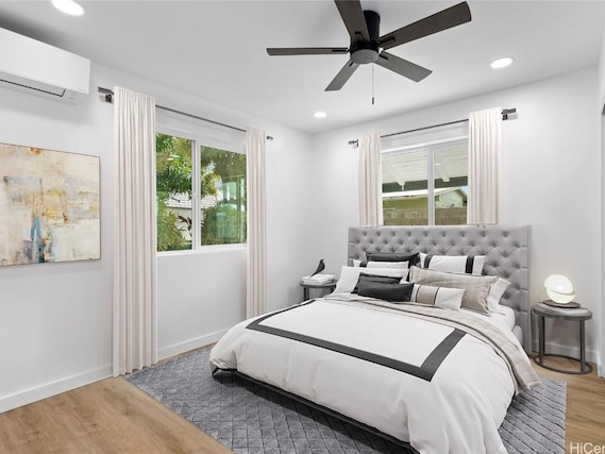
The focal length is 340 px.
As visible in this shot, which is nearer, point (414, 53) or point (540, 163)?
point (414, 53)

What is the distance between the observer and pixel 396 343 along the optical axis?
2.08 m

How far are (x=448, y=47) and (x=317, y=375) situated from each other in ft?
8.51

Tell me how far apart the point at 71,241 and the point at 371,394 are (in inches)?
98.5

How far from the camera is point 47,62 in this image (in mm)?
2451

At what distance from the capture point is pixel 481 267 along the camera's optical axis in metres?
3.26

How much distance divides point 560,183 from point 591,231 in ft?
1.64

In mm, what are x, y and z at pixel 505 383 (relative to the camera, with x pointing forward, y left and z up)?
(1978, -1204, -926)

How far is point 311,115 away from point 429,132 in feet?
4.69

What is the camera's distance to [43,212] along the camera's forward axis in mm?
2628

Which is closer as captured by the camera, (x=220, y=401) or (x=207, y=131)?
(x=220, y=401)

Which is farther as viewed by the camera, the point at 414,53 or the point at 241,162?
the point at 241,162

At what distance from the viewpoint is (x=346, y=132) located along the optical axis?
4.69 m

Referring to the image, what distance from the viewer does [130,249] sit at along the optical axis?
3008mm

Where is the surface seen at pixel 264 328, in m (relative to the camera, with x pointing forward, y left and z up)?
(2.59, 0.28, -0.76)

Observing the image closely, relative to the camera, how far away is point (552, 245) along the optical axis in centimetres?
316

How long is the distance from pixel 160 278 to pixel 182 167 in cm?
118

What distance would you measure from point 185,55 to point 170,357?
9.03 ft

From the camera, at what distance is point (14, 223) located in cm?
250

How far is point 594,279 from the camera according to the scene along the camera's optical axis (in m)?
2.96

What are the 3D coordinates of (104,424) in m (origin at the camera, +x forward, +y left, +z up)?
(2.27, 1.27, -1.28)

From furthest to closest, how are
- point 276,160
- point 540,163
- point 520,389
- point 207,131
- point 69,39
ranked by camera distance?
point 276,160
point 207,131
point 540,163
point 69,39
point 520,389

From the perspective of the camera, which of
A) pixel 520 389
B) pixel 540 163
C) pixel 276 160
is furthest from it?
pixel 276 160
